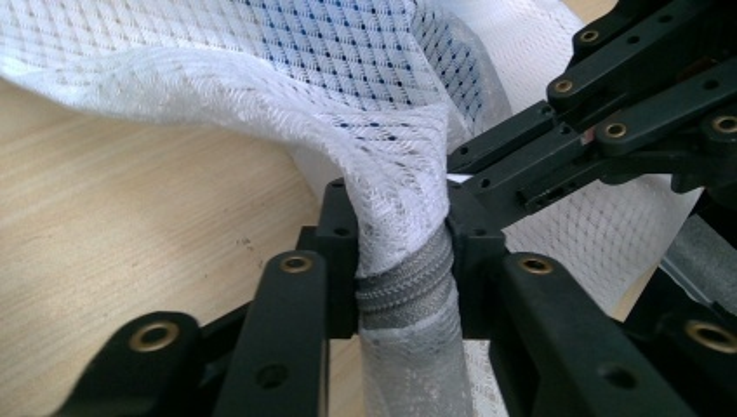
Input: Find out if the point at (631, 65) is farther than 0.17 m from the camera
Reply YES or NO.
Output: NO.
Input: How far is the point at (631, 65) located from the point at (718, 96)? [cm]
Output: Approx. 2.7 cm.
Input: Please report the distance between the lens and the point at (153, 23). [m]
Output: Approx. 0.158 m.
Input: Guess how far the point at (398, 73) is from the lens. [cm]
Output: Approx. 16.2 cm.
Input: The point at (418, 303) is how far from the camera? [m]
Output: Approx. 0.076 m.
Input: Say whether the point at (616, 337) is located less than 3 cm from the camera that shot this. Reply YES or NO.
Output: NO.
